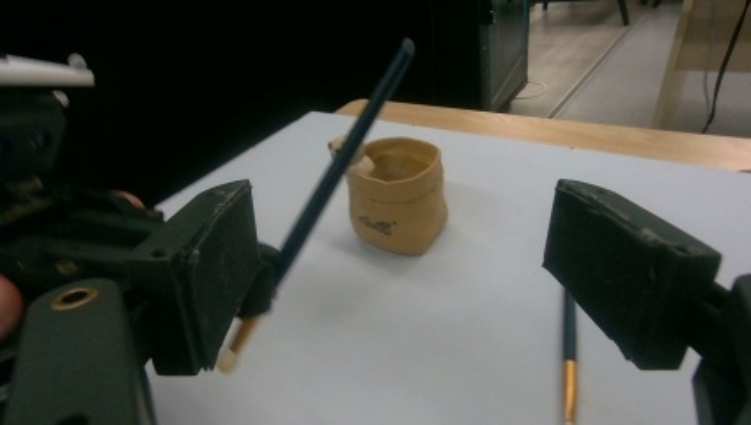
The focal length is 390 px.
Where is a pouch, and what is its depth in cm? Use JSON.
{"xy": [395, 193], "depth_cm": 28.5}
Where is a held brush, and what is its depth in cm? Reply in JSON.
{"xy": [342, 167], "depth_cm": 14.7}
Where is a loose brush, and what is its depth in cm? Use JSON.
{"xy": [567, 353], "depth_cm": 22.6}
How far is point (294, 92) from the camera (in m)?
1.369
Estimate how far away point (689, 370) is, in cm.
21.1
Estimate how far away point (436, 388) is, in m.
0.232
